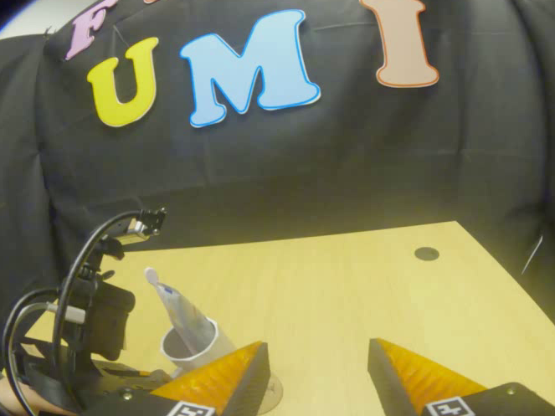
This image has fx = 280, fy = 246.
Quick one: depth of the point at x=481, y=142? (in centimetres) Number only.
50.8
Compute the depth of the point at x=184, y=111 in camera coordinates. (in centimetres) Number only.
69.7
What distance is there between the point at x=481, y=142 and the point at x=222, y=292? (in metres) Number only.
0.733
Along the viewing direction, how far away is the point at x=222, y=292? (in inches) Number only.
20.9
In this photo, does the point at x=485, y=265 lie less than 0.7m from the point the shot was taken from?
Yes
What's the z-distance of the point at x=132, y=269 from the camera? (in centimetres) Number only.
71.8
